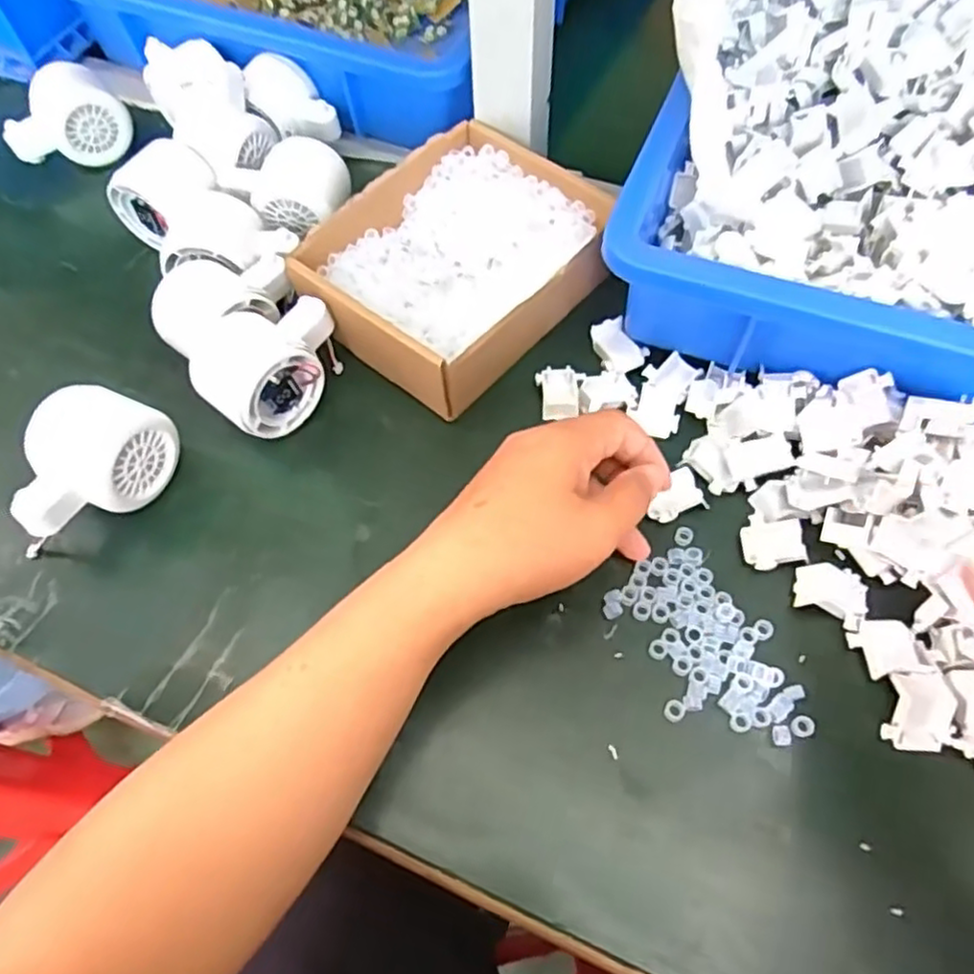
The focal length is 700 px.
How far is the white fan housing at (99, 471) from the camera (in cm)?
37.0
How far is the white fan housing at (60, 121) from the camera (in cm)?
52.6
